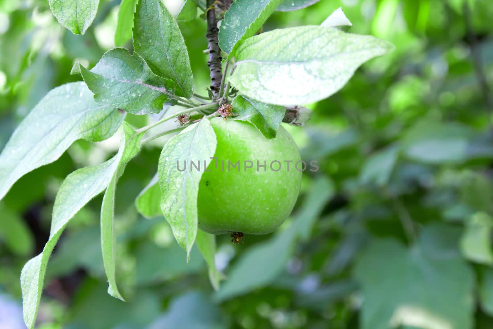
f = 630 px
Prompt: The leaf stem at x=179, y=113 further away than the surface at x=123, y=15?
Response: no

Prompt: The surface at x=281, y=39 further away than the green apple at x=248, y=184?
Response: no

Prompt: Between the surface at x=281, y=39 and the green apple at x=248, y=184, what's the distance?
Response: about 84 mm

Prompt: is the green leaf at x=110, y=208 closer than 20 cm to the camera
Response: no

